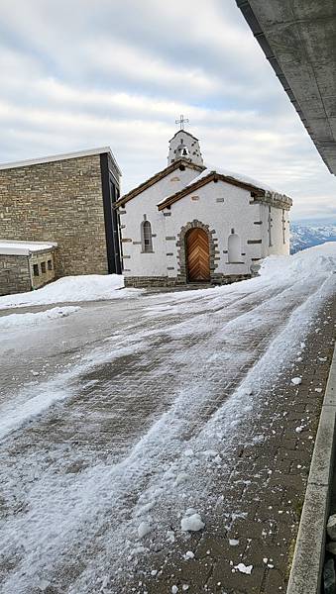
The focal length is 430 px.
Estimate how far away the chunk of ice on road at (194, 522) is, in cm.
310.2
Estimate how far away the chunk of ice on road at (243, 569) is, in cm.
269.7
